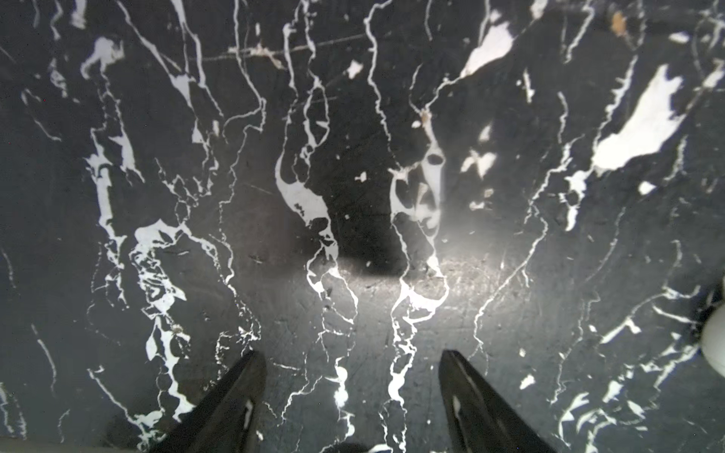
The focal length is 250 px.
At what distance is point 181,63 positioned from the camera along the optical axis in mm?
109

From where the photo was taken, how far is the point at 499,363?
0.474ft

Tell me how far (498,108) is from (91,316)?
23.9cm

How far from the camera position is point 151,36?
0.351ft

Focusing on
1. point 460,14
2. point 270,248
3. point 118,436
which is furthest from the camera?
point 118,436

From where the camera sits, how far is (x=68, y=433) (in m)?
0.17

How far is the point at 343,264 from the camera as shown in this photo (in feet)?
0.43

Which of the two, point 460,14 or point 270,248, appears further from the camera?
point 270,248

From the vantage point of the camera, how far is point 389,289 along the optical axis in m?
0.13

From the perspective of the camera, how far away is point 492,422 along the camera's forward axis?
6.9 centimetres

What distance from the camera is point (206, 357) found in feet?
0.49

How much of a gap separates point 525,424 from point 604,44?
0.13 m

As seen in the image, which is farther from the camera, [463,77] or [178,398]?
[178,398]

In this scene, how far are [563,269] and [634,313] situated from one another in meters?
0.05

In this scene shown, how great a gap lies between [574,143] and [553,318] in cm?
8.5

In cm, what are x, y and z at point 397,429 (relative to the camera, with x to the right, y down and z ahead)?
(2.7, 12.3, 16.0)

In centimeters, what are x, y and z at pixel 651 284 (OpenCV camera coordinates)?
(15.1, 2.9, 12.8)

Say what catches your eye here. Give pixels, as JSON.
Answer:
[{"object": "white case", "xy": [716, 350]}]
